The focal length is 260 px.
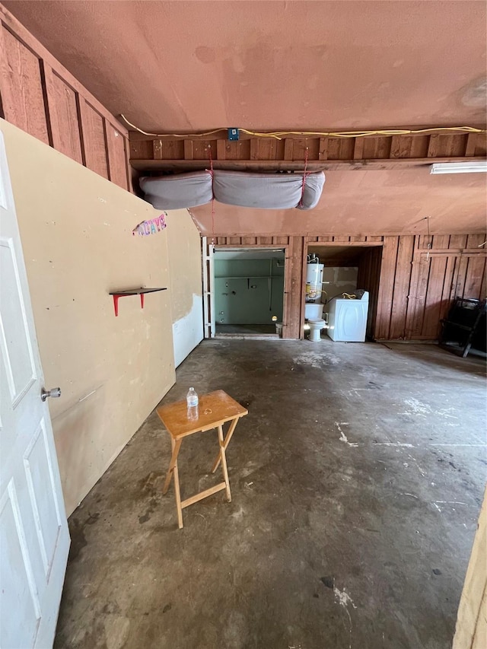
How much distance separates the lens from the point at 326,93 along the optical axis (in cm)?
175

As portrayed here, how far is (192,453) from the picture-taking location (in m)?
2.08

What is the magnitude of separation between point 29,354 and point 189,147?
2.30 meters

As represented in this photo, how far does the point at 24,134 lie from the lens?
1202mm

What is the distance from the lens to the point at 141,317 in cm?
237

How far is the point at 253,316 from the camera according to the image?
23.9ft

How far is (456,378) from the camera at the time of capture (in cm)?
360

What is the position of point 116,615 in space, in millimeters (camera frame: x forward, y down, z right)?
(1081, 1223, -533)

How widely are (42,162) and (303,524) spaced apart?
241 centimetres

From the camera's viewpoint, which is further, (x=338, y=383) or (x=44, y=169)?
(x=338, y=383)

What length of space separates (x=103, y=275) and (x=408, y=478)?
8.49 ft

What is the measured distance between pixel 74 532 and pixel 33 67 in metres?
2.51

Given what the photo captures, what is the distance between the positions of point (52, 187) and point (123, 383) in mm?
1401

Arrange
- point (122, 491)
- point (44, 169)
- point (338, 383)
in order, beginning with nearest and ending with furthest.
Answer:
point (44, 169), point (122, 491), point (338, 383)

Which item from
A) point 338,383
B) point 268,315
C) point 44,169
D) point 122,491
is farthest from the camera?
point 268,315

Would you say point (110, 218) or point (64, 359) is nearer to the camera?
point (64, 359)

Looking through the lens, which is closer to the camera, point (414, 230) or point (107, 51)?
point (107, 51)

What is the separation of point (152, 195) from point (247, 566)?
2.88 m

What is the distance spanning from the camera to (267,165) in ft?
8.04

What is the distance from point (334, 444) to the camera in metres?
2.19

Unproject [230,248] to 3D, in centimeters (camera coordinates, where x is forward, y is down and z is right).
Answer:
(544, -161, -27)

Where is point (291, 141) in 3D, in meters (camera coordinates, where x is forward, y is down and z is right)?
(2.38, -1.70, 0.45)

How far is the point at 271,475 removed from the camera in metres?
1.85
